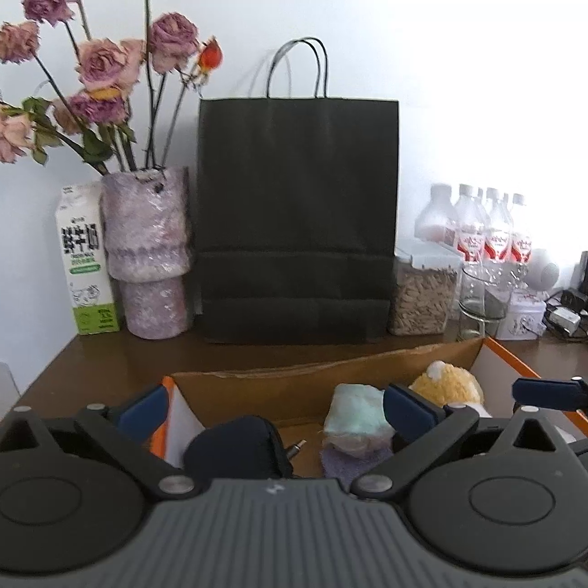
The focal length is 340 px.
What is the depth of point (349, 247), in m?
0.418
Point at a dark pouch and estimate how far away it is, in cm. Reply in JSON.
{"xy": [234, 446], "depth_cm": 20.5}
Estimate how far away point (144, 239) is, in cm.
40.4
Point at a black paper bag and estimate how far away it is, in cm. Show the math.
Pixel: (298, 217)
Endpoints: (192, 220), (396, 220)
Apparent size = 396 - 192 = 204 px
True size ≈ 25.8 cm
Depth = focal length × true size / apparent size = 340 × 25.8 / 204 = 43.0 cm
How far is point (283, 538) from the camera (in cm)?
4.4
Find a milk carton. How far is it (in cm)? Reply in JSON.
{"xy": [86, 267], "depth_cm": 44.4}
